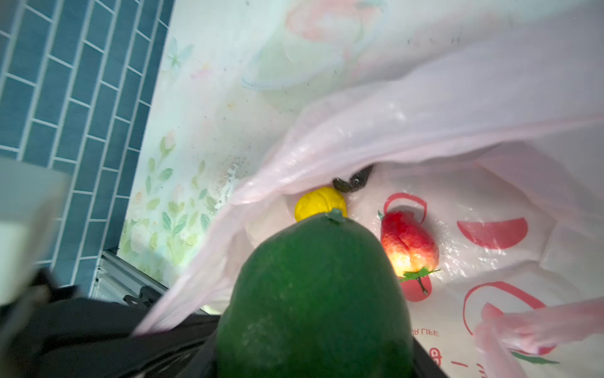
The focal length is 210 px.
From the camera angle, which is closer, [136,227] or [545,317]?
[545,317]

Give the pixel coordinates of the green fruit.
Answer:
[313,294]

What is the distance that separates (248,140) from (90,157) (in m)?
0.424

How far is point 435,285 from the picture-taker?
25.0cm

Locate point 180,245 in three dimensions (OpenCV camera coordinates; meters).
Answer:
(-0.258, 0.100, 0.444)

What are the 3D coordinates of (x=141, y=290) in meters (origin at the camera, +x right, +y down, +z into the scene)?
(-0.355, 0.197, 0.464)

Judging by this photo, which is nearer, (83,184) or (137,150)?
(83,184)

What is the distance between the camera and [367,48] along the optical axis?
0.325 metres

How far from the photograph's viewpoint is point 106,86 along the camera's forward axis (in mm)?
512

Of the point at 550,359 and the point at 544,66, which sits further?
the point at 544,66

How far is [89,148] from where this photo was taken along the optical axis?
50.6 centimetres

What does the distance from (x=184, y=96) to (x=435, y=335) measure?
0.624 m

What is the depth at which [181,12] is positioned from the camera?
0.551 m

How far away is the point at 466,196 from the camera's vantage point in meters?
0.249

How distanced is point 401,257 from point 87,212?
70.7 cm

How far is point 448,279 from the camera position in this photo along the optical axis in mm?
246

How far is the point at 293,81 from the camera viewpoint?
0.375m

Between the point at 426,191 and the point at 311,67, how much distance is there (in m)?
0.262
